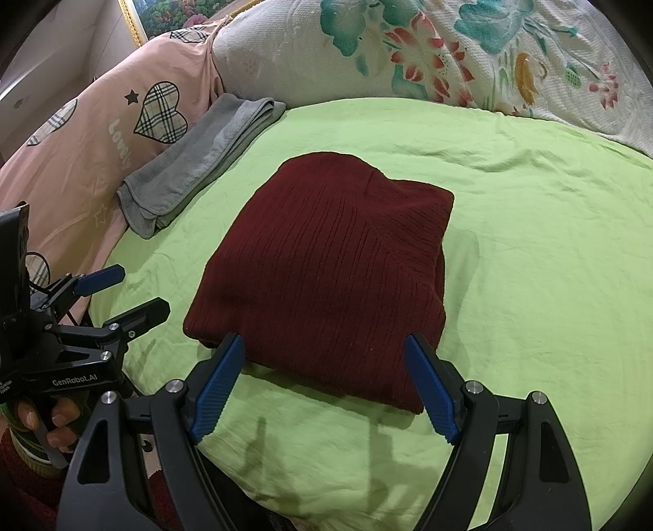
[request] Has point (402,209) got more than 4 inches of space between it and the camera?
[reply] yes
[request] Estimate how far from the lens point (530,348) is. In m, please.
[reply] 0.146 meters
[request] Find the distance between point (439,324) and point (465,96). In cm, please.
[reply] 51.7 centimeters
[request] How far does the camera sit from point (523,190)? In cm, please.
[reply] 25.5 centimeters
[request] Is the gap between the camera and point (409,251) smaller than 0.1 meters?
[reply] no
